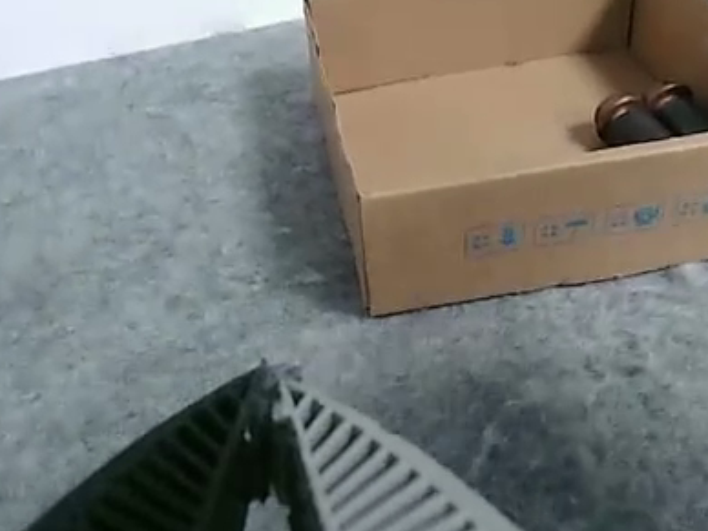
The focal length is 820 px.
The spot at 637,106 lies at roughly 31.9 centimeters from the camera.
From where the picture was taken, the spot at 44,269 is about 31.2 centimeters away.
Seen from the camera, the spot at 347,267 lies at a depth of 29.6 centimeters.
